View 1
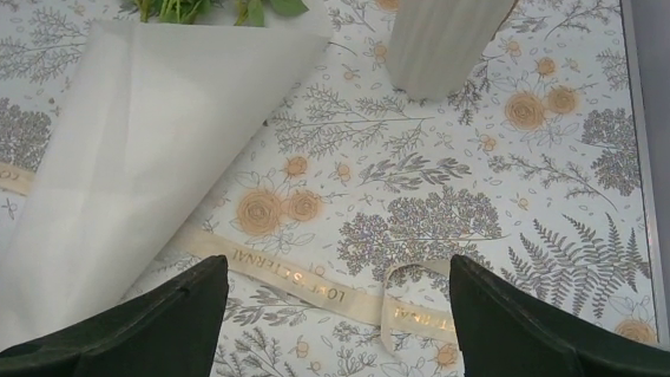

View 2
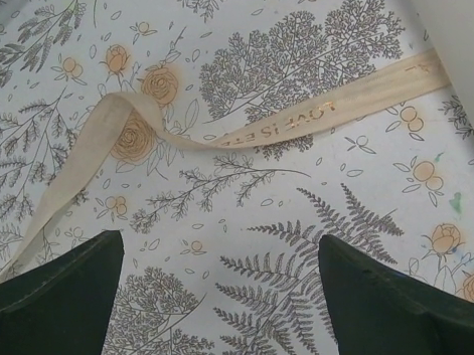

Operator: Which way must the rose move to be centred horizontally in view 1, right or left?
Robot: left
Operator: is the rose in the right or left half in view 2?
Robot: left
